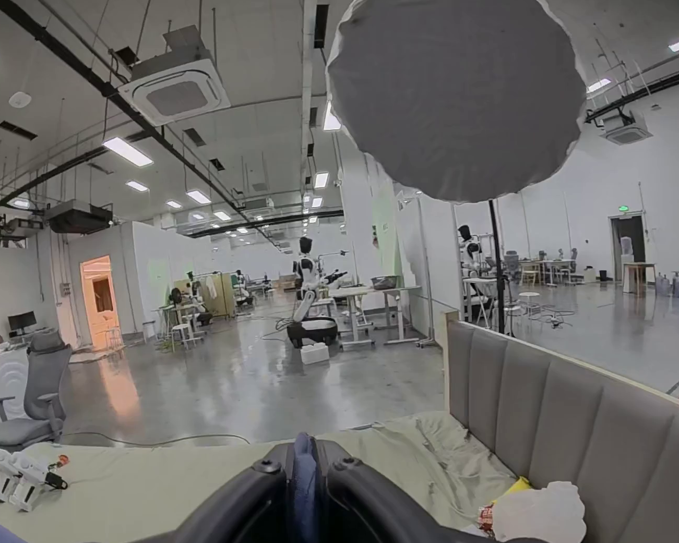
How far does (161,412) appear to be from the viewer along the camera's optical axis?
7.175ft

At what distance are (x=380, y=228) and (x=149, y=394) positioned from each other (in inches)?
150.00

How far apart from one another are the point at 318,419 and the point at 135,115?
4.420 meters

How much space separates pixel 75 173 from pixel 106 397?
233.40 inches

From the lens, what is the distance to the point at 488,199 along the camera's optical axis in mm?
986

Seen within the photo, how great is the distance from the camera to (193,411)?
2217 mm

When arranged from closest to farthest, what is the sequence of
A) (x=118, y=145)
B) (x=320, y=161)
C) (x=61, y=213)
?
(x=118, y=145) < (x=61, y=213) < (x=320, y=161)

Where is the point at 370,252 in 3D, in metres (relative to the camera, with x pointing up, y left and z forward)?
(0.383, -0.603, 5.800)

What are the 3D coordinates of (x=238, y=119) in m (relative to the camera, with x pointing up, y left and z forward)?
(3.696, 2.284, 6.282)

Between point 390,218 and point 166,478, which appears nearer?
point 166,478

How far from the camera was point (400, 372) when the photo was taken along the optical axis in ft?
8.917

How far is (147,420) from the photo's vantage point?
2005 millimetres

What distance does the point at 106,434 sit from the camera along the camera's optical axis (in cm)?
170.2

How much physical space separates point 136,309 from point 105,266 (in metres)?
1.452

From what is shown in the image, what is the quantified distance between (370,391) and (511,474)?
186.7 centimetres

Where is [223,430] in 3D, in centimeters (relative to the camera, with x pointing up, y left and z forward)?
(-117.2, 85.9, 187.7)

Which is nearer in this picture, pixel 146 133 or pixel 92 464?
pixel 92 464

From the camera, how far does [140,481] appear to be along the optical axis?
2.094 feet

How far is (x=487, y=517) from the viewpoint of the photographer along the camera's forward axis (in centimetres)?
44.9

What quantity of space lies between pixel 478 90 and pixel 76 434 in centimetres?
343.4

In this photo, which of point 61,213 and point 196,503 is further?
point 61,213

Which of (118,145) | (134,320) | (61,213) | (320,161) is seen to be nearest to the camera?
(118,145)

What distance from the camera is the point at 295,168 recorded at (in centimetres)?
778.0
